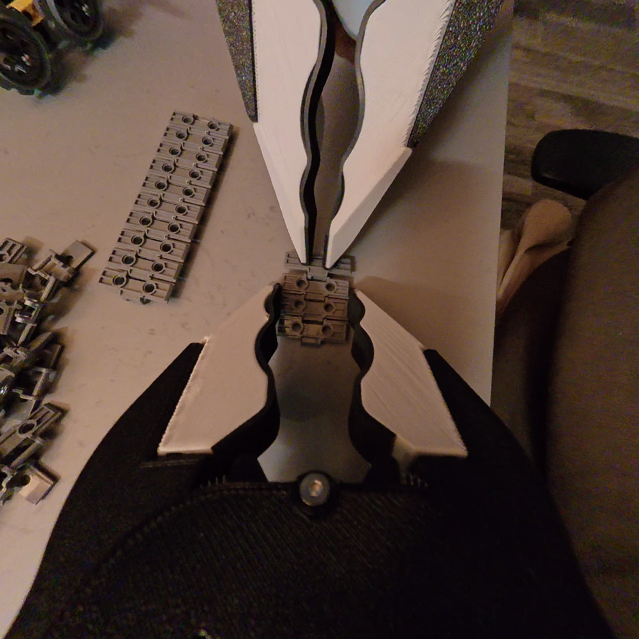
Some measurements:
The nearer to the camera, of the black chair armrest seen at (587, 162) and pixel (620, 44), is the black chair armrest seen at (587, 162).
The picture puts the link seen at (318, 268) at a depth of 15.2 centimeters.
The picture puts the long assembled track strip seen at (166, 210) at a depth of 15.3 centimeters.
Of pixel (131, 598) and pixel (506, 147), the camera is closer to pixel (131, 598).
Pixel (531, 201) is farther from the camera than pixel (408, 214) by 88.2 centimeters.
